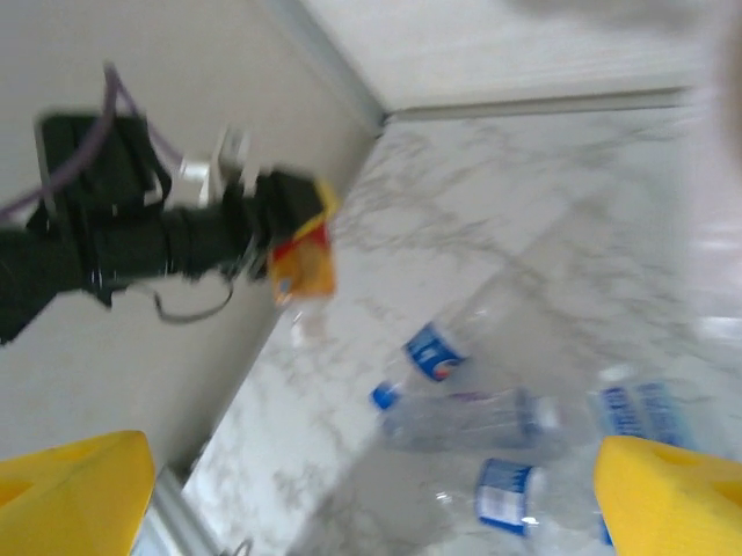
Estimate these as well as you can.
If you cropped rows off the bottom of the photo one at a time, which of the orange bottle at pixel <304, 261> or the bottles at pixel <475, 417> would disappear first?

The bottles

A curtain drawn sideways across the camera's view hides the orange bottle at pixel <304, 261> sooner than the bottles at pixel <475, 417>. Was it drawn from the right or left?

Left

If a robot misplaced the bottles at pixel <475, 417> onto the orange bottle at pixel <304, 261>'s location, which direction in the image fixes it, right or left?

Right

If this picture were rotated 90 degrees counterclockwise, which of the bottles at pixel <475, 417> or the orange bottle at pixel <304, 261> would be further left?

The orange bottle

